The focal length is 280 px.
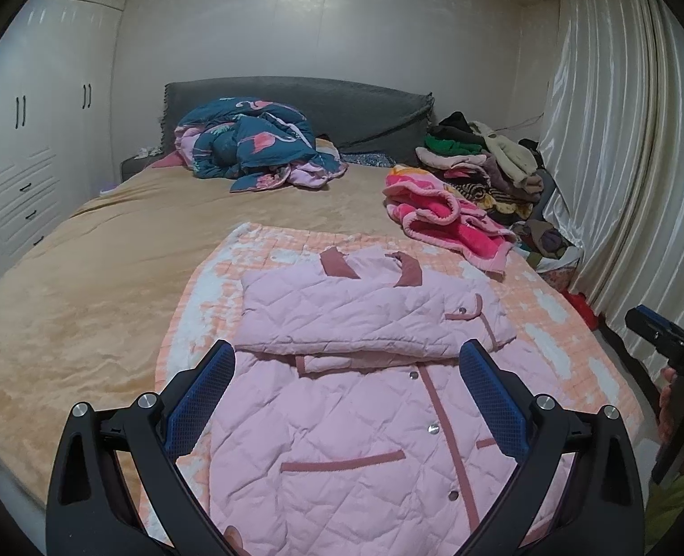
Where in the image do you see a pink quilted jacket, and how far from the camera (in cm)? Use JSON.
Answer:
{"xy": [345, 413], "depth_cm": 32.4}

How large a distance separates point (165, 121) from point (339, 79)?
4.751 ft

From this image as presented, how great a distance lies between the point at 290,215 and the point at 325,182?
0.351 meters

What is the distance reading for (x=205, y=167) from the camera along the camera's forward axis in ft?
4.144

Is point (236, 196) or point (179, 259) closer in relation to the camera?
point (179, 259)

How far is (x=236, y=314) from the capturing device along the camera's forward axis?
490 mm

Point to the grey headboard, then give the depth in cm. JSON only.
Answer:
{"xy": [345, 108], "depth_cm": 179.5}

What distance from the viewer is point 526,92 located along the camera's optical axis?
1667mm

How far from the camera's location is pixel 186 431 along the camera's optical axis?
0.067 m

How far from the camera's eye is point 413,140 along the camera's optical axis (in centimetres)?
193.7

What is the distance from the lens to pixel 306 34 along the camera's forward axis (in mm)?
1545

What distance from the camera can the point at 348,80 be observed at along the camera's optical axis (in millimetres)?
1808

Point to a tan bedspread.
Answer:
(99, 261)

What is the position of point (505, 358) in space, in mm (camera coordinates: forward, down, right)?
(425, 149, 297)

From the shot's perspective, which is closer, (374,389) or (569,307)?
(374,389)

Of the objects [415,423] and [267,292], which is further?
[267,292]

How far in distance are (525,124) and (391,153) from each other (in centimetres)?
125.9

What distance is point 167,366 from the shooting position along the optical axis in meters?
0.357

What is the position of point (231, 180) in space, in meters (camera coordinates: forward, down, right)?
(1.224, -0.473, -0.546)

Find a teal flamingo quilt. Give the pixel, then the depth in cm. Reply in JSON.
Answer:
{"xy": [255, 144], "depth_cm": 110.6}

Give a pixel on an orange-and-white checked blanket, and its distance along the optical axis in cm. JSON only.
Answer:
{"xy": [202, 296], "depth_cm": 51.3}

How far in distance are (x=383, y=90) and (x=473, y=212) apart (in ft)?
5.145

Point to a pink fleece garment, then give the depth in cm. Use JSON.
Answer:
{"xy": [443, 216], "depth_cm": 85.9}
